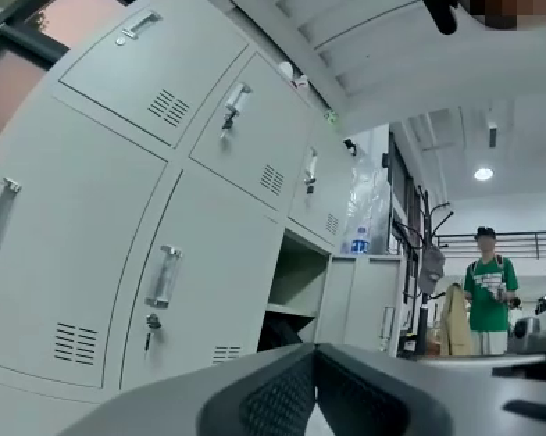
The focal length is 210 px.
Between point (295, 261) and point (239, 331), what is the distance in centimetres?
47.0

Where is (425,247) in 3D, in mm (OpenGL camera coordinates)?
(862, -153, -986)

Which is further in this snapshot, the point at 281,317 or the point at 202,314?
the point at 281,317

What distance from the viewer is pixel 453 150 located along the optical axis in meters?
3.467

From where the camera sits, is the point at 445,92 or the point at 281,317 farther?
the point at 445,92

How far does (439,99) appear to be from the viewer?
1.042 metres

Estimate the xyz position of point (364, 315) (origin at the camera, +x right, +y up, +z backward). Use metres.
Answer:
(0.268, -0.290, -0.538)

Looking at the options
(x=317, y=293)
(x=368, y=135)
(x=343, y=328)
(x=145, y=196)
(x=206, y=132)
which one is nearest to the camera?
(x=145, y=196)

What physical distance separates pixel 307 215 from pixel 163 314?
0.461 metres

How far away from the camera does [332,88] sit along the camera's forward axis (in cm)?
151.0

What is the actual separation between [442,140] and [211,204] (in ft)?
16.264

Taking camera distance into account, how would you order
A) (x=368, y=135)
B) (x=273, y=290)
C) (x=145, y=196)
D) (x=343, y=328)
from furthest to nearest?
(x=368, y=135), (x=273, y=290), (x=343, y=328), (x=145, y=196)

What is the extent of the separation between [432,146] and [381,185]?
409.6 cm

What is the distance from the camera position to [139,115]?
0.353m

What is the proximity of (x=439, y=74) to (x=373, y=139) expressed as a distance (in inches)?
44.65

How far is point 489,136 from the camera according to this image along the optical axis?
2.709 meters

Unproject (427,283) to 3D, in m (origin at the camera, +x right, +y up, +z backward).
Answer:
(0.815, -0.340, -0.892)

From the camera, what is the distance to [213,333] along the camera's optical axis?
0.396 meters

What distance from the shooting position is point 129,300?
1.021 feet

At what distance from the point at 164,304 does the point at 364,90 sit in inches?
76.19

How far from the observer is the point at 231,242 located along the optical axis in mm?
457

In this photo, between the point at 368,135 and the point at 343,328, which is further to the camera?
the point at 368,135

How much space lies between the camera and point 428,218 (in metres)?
1.106
